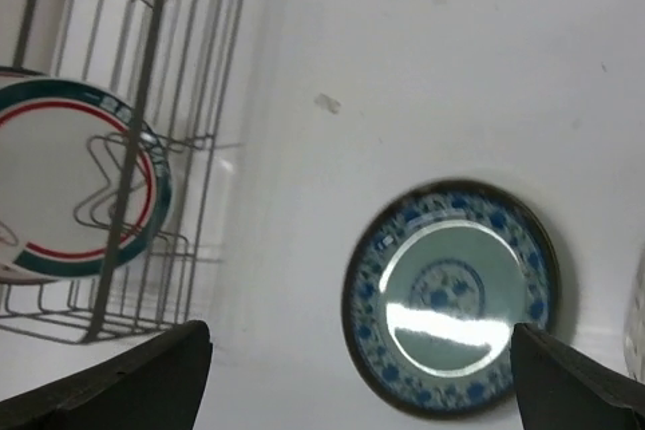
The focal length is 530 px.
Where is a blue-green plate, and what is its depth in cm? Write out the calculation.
Pixel: (454, 264)
Opposite edges: (386, 399), (508, 194)
Size in pixels = √((508 - 386)² + (399 - 194)²) = 239 px
Actual size ≈ 14.9 cm
Depth = focal length · actual size / size in pixels = 530 · 14.9 / 239 = 33.0 cm
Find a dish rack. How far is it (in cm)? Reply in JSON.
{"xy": [166, 59], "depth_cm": 58.1}
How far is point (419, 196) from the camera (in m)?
0.35
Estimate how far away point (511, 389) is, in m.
0.30
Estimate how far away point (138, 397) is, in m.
0.11
